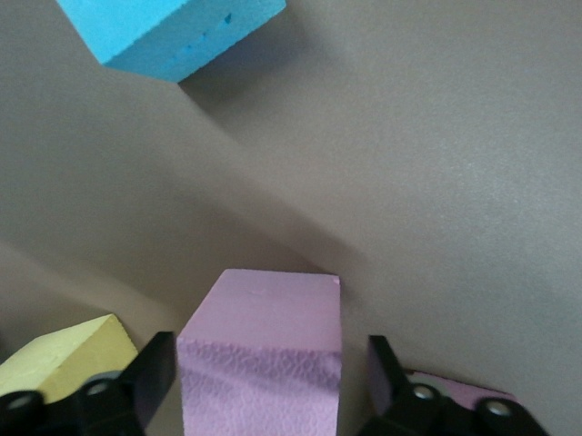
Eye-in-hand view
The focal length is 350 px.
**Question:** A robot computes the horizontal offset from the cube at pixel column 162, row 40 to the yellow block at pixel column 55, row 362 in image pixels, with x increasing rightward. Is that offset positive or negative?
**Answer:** negative

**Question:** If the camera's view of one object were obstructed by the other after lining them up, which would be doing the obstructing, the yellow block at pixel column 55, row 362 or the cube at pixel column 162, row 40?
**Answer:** the cube

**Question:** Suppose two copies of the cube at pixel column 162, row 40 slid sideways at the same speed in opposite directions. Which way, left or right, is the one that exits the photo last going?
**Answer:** right

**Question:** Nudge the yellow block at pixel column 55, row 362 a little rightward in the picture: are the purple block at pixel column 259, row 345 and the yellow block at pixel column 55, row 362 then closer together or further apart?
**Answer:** closer together

